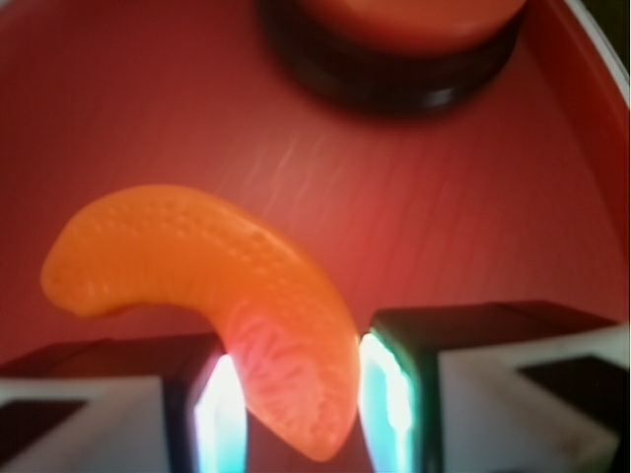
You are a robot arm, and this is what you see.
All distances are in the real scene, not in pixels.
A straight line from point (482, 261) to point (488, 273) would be 4 mm long.
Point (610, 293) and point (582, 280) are 14 mm apart.
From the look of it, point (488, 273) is 101 mm from the camera.
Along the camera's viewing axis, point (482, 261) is 102 mm out.
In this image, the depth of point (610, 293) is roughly 103 mm.
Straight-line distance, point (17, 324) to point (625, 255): 207 mm.
